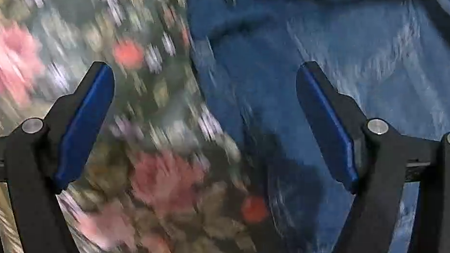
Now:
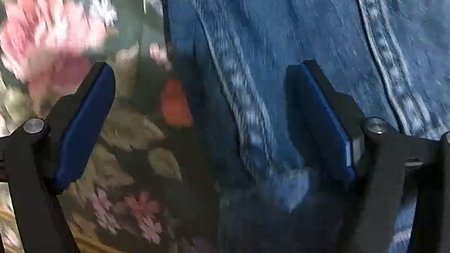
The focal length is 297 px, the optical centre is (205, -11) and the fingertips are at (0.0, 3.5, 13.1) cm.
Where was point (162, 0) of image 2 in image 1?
[240, 154]
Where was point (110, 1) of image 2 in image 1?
[204, 156]
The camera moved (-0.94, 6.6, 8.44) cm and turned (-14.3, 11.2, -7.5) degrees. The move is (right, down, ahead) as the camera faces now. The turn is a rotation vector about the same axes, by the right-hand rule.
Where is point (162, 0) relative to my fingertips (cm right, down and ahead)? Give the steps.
Same point in image 1: (240, 154)
Lens distortion: too large to triangulate
Depth by eye ≈ 14.0 cm
Right of the camera = (x − centre x) × depth / focal length = (162 − 205) × 14.0 / 297 = -2.0 cm
Down from the camera = (y − centre y) × depth / focal length = (0 − (-11)) × 14.0 / 297 = 0.5 cm
From the fingertips = (right, down, depth) − fingertips = (-2.0, 0.5, 14.0) − (0.0, 3.5, 13.1) = (-2.0, -3.0, 0.9) cm
Would closing now pinch that exact spot? no
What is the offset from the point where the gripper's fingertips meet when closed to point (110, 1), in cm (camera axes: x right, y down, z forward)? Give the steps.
Same point in image 1: (204, 156)
Lens distortion: too large to triangulate
Depth by eye ≈ 14.0 cm
Right of the camera = (x − centre x) × depth / focal length = (110 − 205) × 14.0 / 297 = -4.5 cm
Down from the camera = (y − centre y) × depth / focal length = (1 − (-11)) × 14.0 / 297 = 0.6 cm
From the fingertips = (right, down, depth) − fingertips = (-4.5, 0.6, 14.0) − (0.0, 3.5, 13.1) = (-4.5, -2.9, 0.9) cm
Would closing now pinch that exact spot? no
